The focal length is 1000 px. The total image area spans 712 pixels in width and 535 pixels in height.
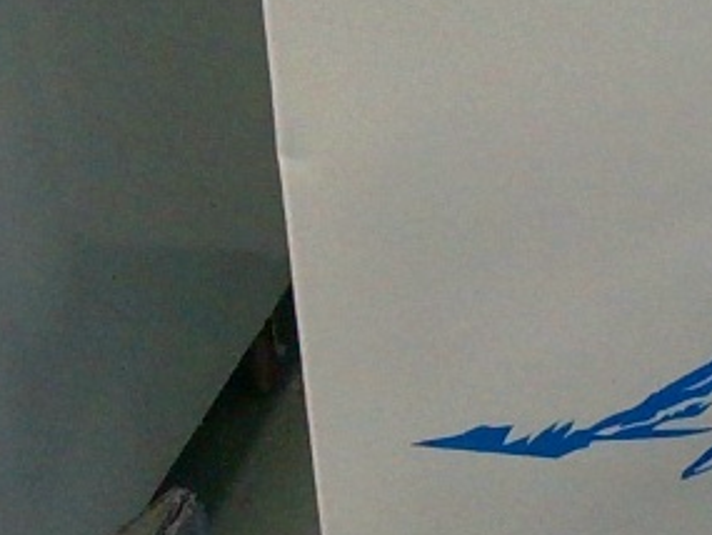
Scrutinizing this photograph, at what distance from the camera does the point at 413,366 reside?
304 mm

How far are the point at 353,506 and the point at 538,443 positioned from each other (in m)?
0.07

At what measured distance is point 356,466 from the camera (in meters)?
0.33

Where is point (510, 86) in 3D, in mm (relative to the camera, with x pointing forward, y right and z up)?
(248, 39, 45)

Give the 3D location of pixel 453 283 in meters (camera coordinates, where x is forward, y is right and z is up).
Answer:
(0.284, 0.028, -0.005)

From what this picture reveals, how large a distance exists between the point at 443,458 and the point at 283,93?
12.7 cm

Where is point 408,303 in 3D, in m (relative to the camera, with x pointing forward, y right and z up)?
(0.292, 0.016, -0.011)

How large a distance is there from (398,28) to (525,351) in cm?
10.0

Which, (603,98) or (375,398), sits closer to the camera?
(603,98)

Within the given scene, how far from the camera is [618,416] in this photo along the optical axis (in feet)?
0.95

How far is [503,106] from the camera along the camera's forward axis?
0.825 ft

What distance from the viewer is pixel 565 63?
0.24 meters

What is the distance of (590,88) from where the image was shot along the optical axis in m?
0.24

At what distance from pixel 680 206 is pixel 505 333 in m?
0.07

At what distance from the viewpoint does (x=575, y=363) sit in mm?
286

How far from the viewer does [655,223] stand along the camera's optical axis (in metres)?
0.26

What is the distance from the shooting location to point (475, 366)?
297 mm

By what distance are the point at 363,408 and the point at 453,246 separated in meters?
0.07

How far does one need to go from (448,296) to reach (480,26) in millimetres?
80
